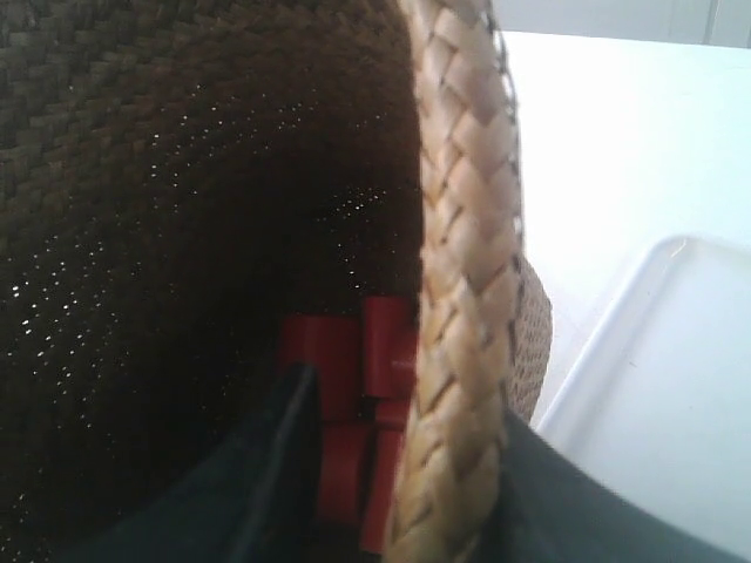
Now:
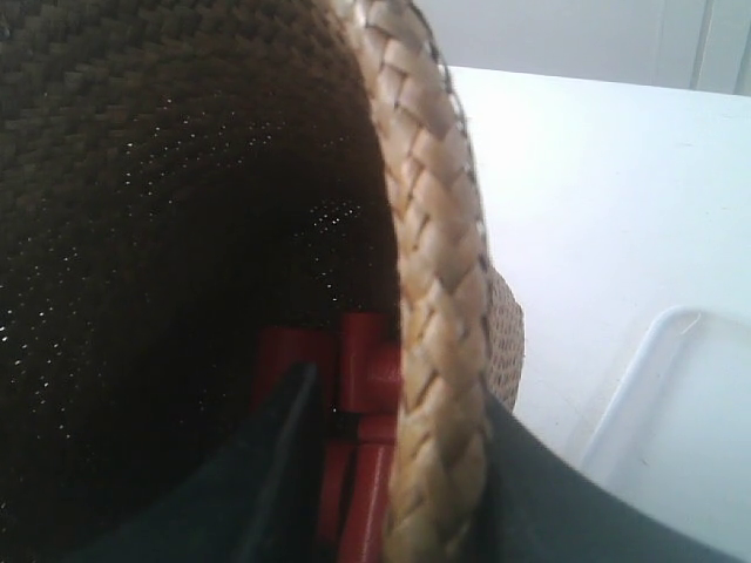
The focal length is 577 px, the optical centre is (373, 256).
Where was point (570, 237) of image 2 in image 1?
[574, 185]
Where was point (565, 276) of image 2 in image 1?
[568, 219]
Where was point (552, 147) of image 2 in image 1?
[559, 106]
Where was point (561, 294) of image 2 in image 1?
[564, 235]
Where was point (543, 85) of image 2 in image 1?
[553, 50]
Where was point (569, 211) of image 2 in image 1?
[574, 163]
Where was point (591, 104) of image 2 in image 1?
[597, 67]
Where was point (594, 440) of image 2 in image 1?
[589, 354]
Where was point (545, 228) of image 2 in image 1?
[551, 178]
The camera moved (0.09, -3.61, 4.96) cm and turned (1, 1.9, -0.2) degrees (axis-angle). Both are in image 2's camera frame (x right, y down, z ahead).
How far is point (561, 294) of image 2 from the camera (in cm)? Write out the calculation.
Match in image 1: (564, 235)
Lens distortion: small
Without the rotation = (564, 235) rotated by (-1, -1.9, 0.2) degrees = (543, 246)
Shift in y = 246 - 294 = -48 px
Pixels from centre = 246 - 256 = -10 px
Depth = (focal length × move down - pixels from centre × move ahead) / shift = (577 × (-3.61) - (-10) × 4.96) / (-48) = (-2082.97 - (-49.6)) / (-48) = -2033.37 / (-48) = 42.4 cm
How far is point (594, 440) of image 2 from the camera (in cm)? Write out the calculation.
Match in image 1: (589, 354)
Lens distortion: small
Without the rotation = (589, 354) rotated by (-1, -1.9, 0.2) degrees = (568, 364)
Shift in y = 364 - 440 = -76 px
Pixels from centre = 364 - 256 = 108 px
Depth = (focal length × move down - pixels from centre × move ahead) / shift = (577 × (-3.61) - 108 × 4.96) / (-76) = (-2082.97 - 535.68) / (-76) = -2618.65 / (-76) = 34.5 cm
